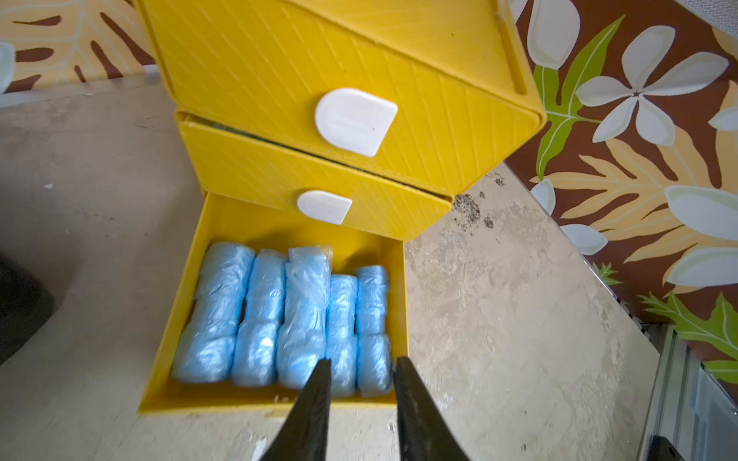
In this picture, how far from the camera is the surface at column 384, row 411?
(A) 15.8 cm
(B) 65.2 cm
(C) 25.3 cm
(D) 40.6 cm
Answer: C
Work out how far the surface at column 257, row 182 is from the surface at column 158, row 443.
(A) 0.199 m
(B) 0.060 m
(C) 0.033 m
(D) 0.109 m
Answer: A
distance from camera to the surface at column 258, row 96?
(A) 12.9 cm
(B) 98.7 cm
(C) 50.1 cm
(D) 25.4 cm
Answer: A
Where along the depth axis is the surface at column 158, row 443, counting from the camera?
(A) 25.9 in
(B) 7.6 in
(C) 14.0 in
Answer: B
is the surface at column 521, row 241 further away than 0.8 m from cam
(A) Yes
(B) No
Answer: B
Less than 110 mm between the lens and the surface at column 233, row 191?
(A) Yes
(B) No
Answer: B
